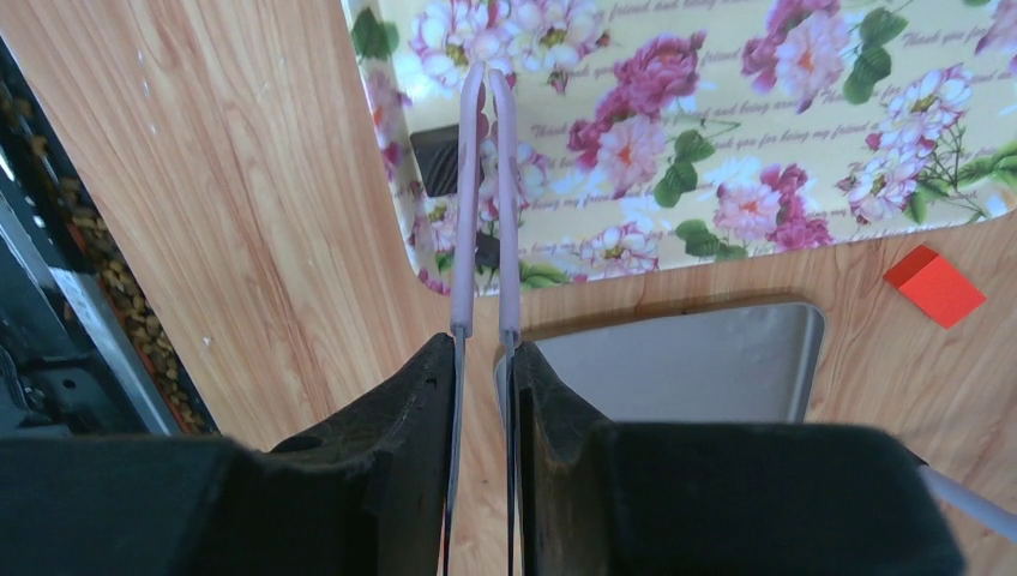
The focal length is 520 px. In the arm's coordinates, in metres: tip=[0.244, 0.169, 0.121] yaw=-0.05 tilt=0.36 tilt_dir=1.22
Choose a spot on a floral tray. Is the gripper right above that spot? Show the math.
Floral tray: at (746, 129)
Where the gripper would land: (467, 209)
Gap right in the image ≈ 0.124 m
Gap up in the image ≈ 0.035 m
Image right, in the arm's axes = (cos(yaw), sin(yaw)) = (cos(-0.05), sin(-0.05)) = (0.999, -0.050)
Image up, in the arm's axes = (-sin(yaw), cos(yaw)) = (0.050, 0.999)
Move = gap right × image right + gap up × image up = 0.124 × (0.999, -0.050) + 0.035 × (0.050, 0.999) = (0.126, 0.029) m
Target = tip + move = (0.244, 0.169) + (0.126, 0.029) = (0.370, 0.198) m
Distance to move = √(0.126² + 0.029²) = 0.129 m
Lined up (within 0.02 m)? 0.129 ≥ 0.02, so no
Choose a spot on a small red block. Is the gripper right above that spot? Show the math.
Small red block: at (922, 275)
Where the gripper would land: (467, 209)
Gap right in the image ≈ 0.233 m
Gap up in the image ≈ -0.041 m
Image right, in the arm's axes = (cos(yaw), sin(yaw)) = (cos(-0.05), sin(-0.05)) = (0.999, -0.050)
Image up, in the arm's axes = (-sin(yaw), cos(yaw)) = (0.050, 0.999)
Move = gap right × image right + gap up × image up = 0.233 × (0.999, -0.050) + (-0.041) × (0.050, 0.999) = (0.231, -0.053) m
Target = tip + move = (0.244, 0.169) + (0.231, -0.053) = (0.475, 0.116) m
Distance to move = √(0.231² + (-0.053)²) = 0.237 m
Lined up (within 0.02 m)? 0.237 ≥ 0.02, so no
